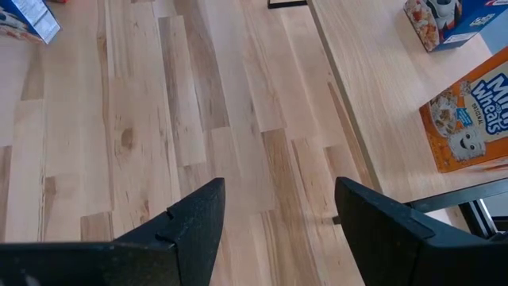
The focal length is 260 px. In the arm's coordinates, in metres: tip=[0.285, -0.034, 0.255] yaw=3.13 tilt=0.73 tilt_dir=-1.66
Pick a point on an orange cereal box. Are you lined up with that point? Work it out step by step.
Orange cereal box: at (464, 114)
Where the gripper would land if lowered straight down: (252, 226)
Error right in the image ≈ 0.170 m
Error up in the image ≈ 0.079 m
Image right, in the arm's axes = (cos(yaw), sin(yaw)) = (cos(3.13), sin(3.13)) = (-1.000, 0.012)
Image up, in the arm's axes = (-sin(yaw), cos(yaw)) = (-0.012, -1.000)
Move = error right · image right + error up · image up = 0.170 · (-1.000, 0.012) + 0.079 · (-0.012, -1.000) = (-0.171, -0.077) m
New position = tip + move = (0.285, -0.034) + (-0.171, -0.077) = (0.114, -0.111) m
Length of the move = √((-0.171)² + (-0.077)²) = 0.188 m
Lined up (within 0.02 m)? 0.188 ≥ 0.02, so no
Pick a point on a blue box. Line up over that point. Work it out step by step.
Blue box: at (448, 21)
Where the gripper would land if lowered straight down: (252, 226)
Error right in the image ≈ 0.192 m
Error up in the image ≈ 0.191 m
Image right, in the arm's axes = (cos(yaw), sin(yaw)) = (cos(3.13), sin(3.13)) = (-1.000, 0.012)
Image up, in the arm's axes = (-sin(yaw), cos(yaw)) = (-0.012, -1.000)
Move = error right · image right + error up · image up = 0.192 · (-1.000, 0.012) + 0.191 · (-0.012, -1.000) = (-0.194, -0.189) m
New position = tip + move = (0.285, -0.034) + (-0.194, -0.189) = (0.091, -0.223) m
Length of the move = √((-0.194)² + (-0.189)²) = 0.271 m
Lined up before the move (within 0.02 m)? 0.271 ≥ 0.02, so no
